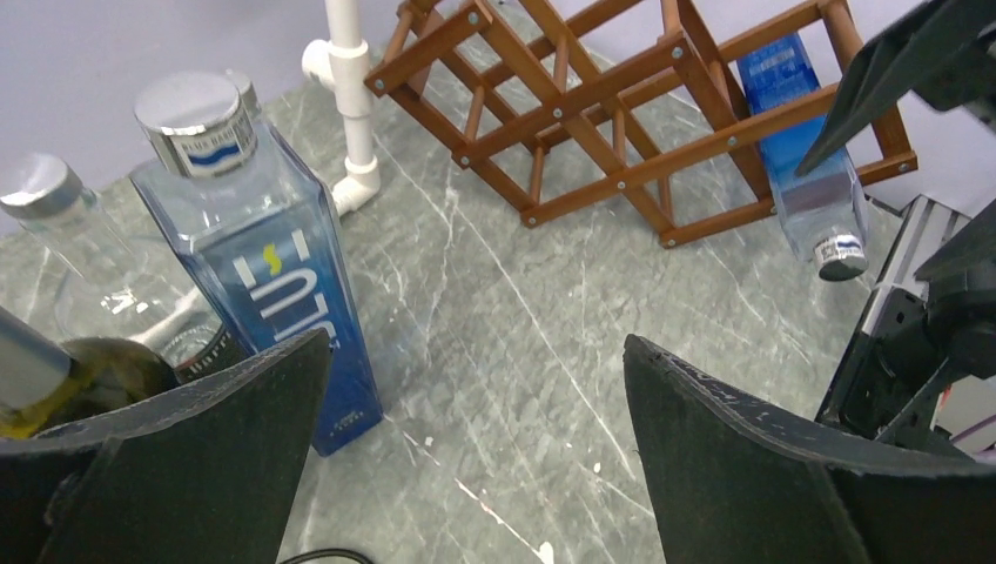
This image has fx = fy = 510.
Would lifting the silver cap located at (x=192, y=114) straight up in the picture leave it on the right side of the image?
no

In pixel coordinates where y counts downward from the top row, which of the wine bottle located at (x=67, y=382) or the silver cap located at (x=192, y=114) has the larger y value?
the wine bottle

